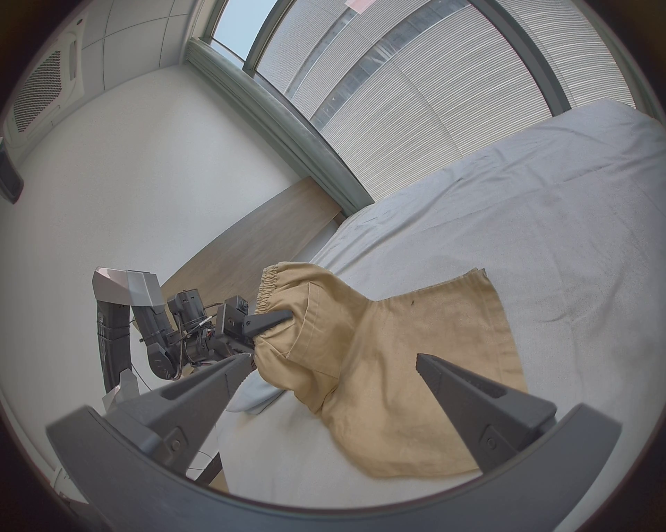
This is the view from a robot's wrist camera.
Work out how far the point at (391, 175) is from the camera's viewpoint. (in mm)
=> I'd estimate 1106mm.
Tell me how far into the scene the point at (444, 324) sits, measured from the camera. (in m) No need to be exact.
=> It's roughly 0.23m from the lens.
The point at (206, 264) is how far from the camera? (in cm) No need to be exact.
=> 83cm, roughly.
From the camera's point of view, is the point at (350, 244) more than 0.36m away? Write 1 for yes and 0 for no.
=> 1
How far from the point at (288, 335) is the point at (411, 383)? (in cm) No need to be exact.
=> Straight line: 17cm.
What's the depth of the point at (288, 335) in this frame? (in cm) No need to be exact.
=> Roughly 22cm from the viewpoint.
